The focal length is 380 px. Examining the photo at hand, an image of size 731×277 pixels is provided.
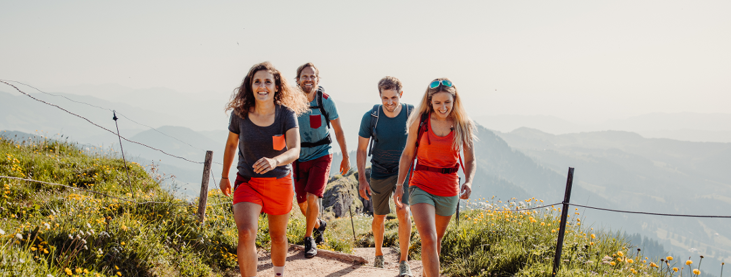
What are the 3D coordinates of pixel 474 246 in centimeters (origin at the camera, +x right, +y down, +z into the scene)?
(145, 144, 510)

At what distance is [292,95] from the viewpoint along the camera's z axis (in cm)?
342

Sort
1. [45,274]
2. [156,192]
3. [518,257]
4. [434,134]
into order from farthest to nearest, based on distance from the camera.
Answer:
[156,192], [518,257], [434,134], [45,274]

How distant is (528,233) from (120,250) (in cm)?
455

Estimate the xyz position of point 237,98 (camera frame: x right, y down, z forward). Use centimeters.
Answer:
(-108, -34, 326)

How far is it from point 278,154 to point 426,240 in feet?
4.68

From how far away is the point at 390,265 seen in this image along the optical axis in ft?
20.2

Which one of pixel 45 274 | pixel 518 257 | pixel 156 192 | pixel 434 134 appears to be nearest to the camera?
pixel 45 274

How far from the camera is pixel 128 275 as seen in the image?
3.29 meters

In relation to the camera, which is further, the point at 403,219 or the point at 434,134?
the point at 403,219

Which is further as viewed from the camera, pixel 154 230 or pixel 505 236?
pixel 505 236

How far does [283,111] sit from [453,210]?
69.5 inches

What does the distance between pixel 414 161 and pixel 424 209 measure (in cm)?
56

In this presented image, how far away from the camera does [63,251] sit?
10.4 ft

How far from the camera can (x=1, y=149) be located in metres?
6.35

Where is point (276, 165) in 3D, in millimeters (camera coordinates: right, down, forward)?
(-651, 196, 2809)

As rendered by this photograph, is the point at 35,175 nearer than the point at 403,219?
No

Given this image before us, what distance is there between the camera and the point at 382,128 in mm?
4457

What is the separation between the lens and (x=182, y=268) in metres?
3.80

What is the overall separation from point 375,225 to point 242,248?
6.85 feet

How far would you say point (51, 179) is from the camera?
5.77m

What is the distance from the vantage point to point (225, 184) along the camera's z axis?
3.40 meters

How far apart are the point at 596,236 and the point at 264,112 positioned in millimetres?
4349
